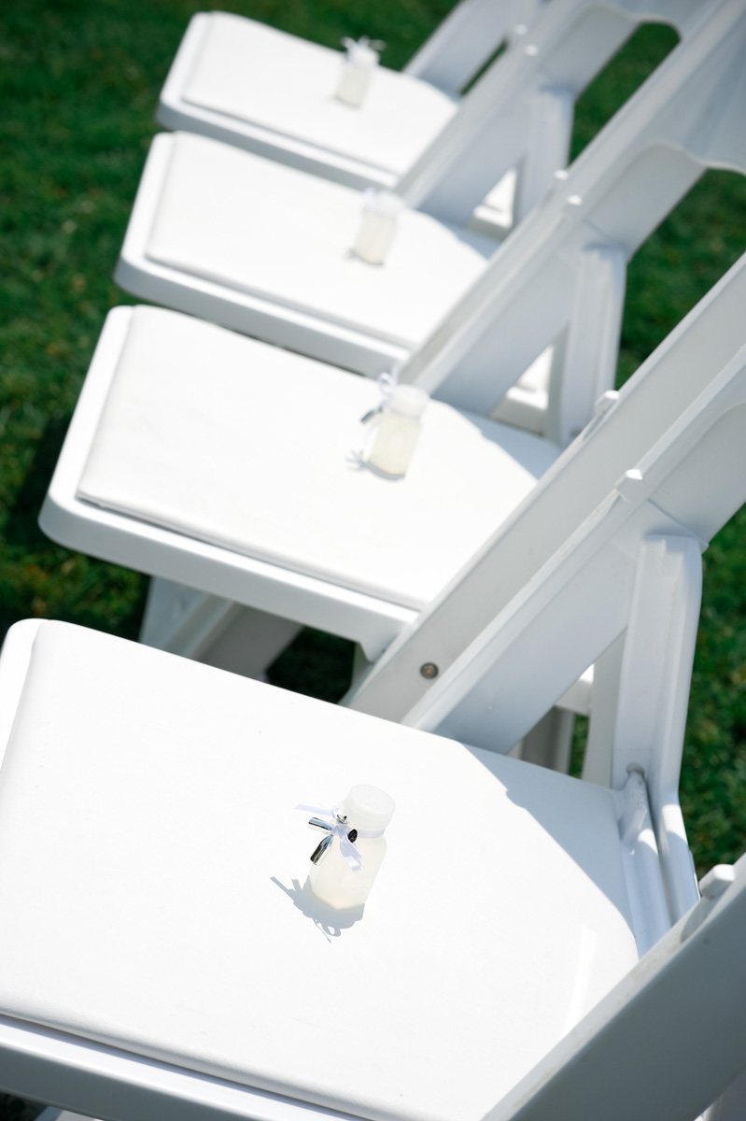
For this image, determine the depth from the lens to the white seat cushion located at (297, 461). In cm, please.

~140.3 centimeters

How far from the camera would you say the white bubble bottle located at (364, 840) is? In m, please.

~1.069 meters

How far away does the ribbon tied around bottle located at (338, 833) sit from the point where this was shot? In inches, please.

~41.7 inches

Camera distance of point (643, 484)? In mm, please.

~1185 millimeters

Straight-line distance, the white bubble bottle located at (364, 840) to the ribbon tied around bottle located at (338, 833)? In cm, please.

~1.9 centimeters

